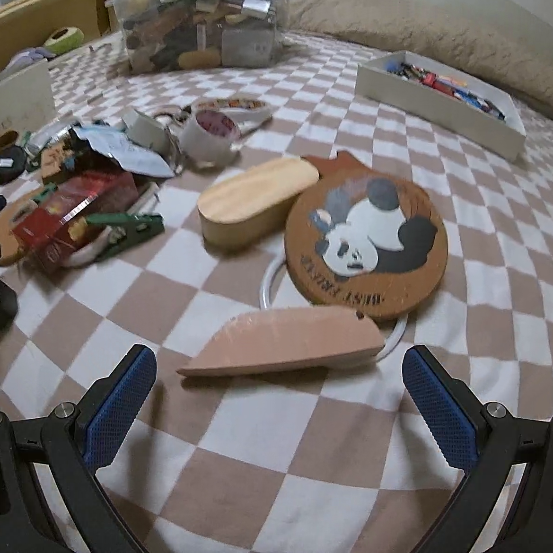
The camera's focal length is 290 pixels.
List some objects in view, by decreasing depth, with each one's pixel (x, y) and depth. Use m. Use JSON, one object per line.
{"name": "white tray", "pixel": [506, 138], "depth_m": 0.281}
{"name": "tape roll", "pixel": [143, 130], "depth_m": 0.210}
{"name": "tape roll", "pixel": [208, 137], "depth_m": 0.206}
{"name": "green clothespin", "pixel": [134, 230], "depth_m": 0.168}
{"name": "round brown panda mirror", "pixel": [373, 243], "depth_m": 0.155}
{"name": "red box", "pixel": [58, 228], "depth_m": 0.136}

